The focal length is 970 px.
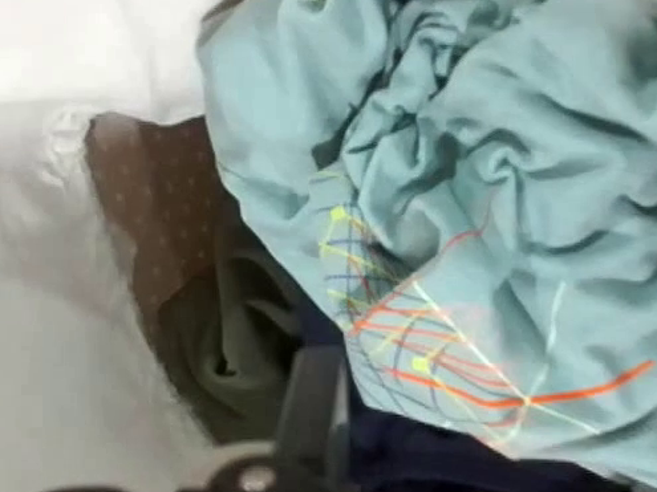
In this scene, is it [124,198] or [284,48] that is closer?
[284,48]

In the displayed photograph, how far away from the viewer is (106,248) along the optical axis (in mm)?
458

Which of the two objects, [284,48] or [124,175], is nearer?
[284,48]

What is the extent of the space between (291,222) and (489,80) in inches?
3.80

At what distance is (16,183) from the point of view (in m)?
0.419

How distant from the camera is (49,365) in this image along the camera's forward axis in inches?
15.88

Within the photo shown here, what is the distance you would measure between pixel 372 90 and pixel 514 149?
0.053 m

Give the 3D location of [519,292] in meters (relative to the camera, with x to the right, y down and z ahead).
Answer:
(0.060, 0.015, 0.301)

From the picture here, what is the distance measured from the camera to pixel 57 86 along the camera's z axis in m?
0.336

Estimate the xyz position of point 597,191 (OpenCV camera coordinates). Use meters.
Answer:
(0.080, -0.016, 0.284)

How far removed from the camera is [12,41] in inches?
12.45

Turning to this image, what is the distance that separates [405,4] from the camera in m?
0.299

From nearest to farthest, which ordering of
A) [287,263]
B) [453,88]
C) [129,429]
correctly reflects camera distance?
[453,88] → [287,263] → [129,429]

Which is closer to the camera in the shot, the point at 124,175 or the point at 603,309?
the point at 603,309

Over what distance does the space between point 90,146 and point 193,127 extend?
61 millimetres

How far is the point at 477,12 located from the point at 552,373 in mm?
112

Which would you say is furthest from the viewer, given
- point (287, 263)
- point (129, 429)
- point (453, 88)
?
point (129, 429)

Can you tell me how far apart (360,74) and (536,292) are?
0.291ft

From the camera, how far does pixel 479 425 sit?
30.9 centimetres

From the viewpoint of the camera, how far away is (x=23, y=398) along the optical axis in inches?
15.13

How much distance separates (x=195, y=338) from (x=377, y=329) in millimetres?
162

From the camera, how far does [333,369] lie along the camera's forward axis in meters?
0.150

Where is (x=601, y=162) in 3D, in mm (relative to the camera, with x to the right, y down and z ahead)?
(80, -25, 280)
